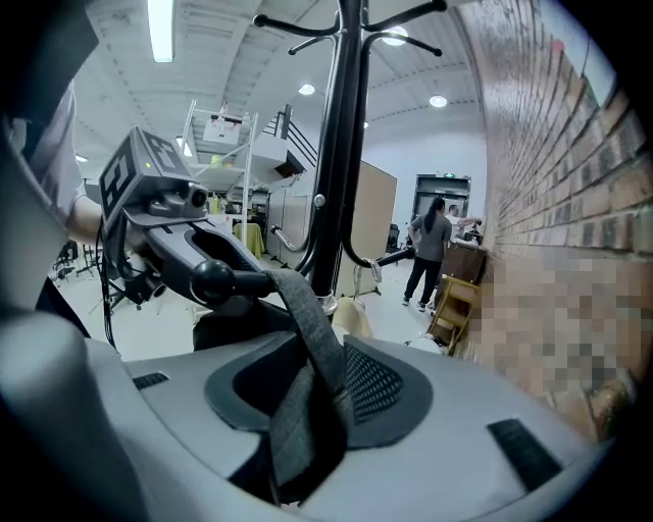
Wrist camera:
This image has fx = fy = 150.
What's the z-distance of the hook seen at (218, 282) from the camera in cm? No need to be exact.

Approx. 7 centimetres

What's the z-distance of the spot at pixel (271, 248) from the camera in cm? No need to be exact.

Approx. 337 centimetres

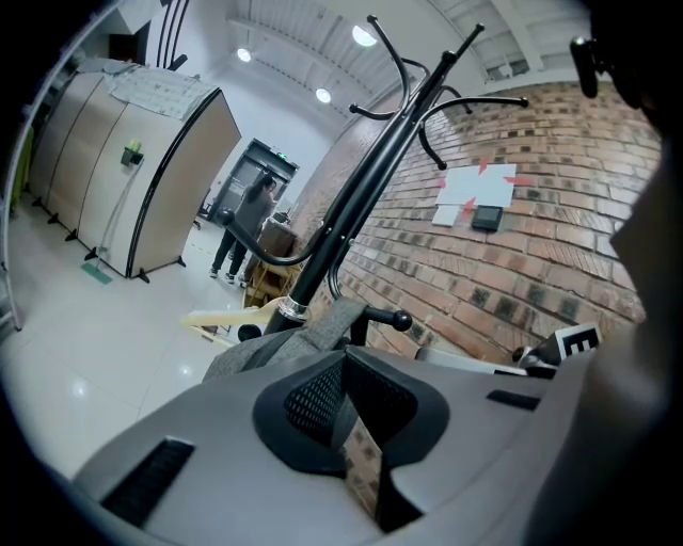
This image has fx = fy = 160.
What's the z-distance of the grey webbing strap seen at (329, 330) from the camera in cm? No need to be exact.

Approx. 15 centimetres

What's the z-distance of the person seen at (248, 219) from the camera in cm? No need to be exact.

Approx. 175 centimetres

